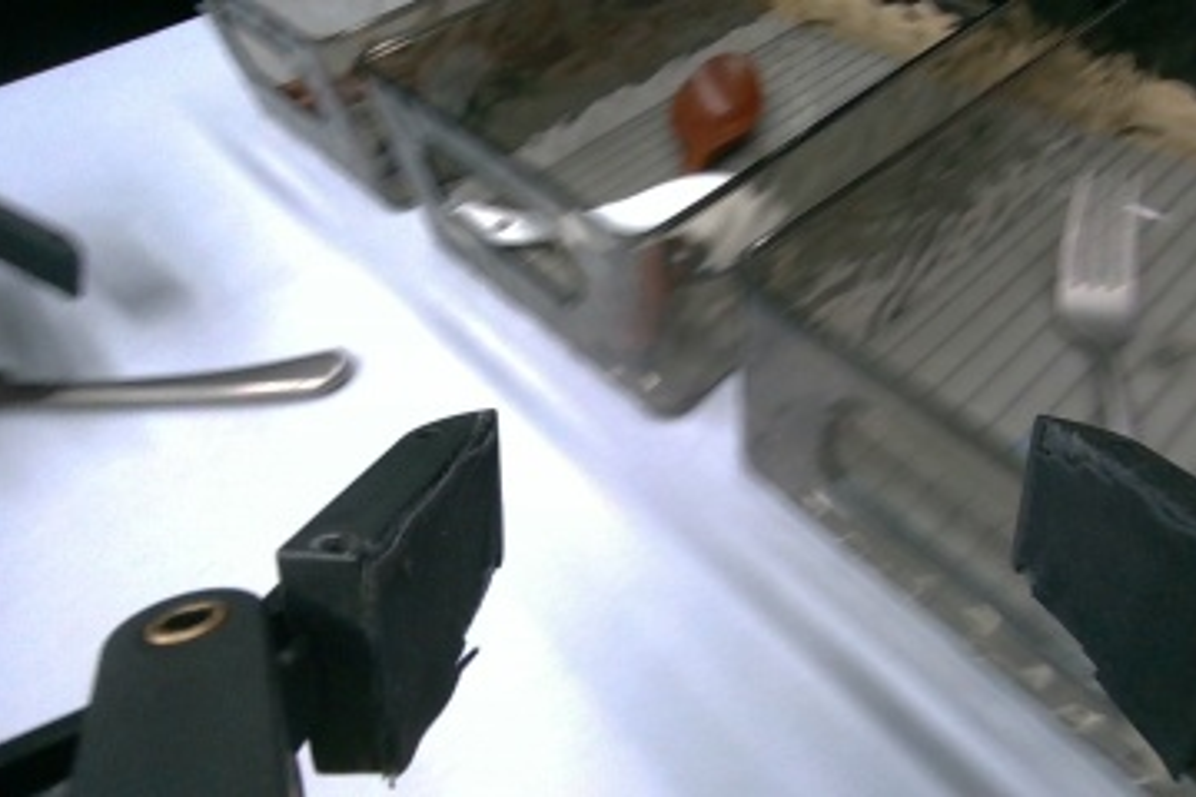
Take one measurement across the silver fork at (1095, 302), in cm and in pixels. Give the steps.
Real size ≈ 2.8 cm
Opposite edges: (1054, 301), (1137, 304)
Size in pixels = √((1137 − 1054)² + (304 − 301)²) = 83 px
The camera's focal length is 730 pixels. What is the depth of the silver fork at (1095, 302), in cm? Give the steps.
Distance = focal length × real size ÷ size in pixels = 730 × 2.8 ÷ 83 = 24.6 cm
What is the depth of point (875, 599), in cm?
19.4
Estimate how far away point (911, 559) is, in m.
0.176
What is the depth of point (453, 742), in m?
0.180
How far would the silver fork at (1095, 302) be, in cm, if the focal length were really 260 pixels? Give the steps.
Distance = focal length × real size ÷ size in pixels = 260 × 2.8 ÷ 83 = 8.8 cm
